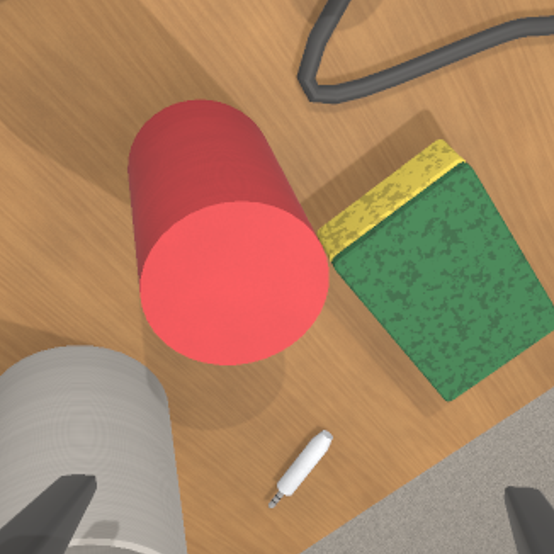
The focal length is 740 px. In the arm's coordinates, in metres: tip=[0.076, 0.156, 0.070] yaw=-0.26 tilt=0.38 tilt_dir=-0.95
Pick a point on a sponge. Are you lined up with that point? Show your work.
Sponge: at (440, 271)
Where the gripper would land: (232, 266)
Offset right in the picture ≈ 0.090 m
Offset up in the picture ≈ -0.046 m
Picture right, in the arm's axes = (cos(yaw), sin(yaw)) = (cos(-0.26), sin(-0.26)) = (0.966, -0.257)
Picture up, in the arm's axes = (-sin(yaw), cos(yaw)) = (0.257, 0.966)
Move = offset right × picture right + offset up × picture up = 0.090 × (0.966, -0.257) + (-0.046) × (0.257, 0.966) = (0.075, -0.068) m
New position = tip + move = (0.076, 0.156) + (0.075, -0.068) = (0.151, 0.088) m
Distance to move = √(0.075² + (-0.068)²) = 0.101 m
Lined up (within 0.02 m)? 0.101 ≥ 0.02, so no
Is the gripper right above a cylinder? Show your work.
Cylinder: at (220, 237)
Where the gripper would land: (232, 266)
Offset right in the picture ≈ -0.003 m
Offset up in the picture ≈ 0.010 m
Picture right, in the arm's axes = (cos(yaw), sin(yaw)) = (cos(-0.26), sin(-0.26)) = (0.966, -0.257)
Picture up, in the arm's axes = (-sin(yaw), cos(yaw)) = (0.257, 0.966)
Move = offset right × picture right + offset up × picture up = -0.003 × (0.966, -0.257) + 0.010 × (0.257, 0.966) = (0.000, 0.010) m
New position = tip + move = (0.076, 0.156) + (0.000, 0.010) = (0.076, 0.166) m
Distance to move = √(0.000² + 0.010²) = 0.010 m
Lined up (within 0.02 m)? 0.010 < 0.02, so yes
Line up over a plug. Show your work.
Plug: at (303, 466)
Where the gripper would land: (232, 266)
Offset right in the picture ≈ 0.036 m
Offset up in the picture ≈ -0.165 m
Picture right, in the arm's axes = (cos(yaw), sin(yaw)) = (cos(-0.26), sin(-0.26)) = (0.966, -0.257)
Picture up, in the arm's axes = (-sin(yaw), cos(yaw)) = (0.257, 0.966)
Move = offset right × picture right + offset up × picture up = 0.036 × (0.966, -0.257) + (-0.165) × (0.257, 0.966) = (-0.008, -0.169) m
New position = tip + move = (0.076, 0.156) + (-0.008, -0.169) = (0.068, -0.013) m
Distance to move = √((-0.008)² + (-0.169)²) = 0.169 m
Lined up before the move (within 0.02 m)? 0.169 ≥ 0.02, so no
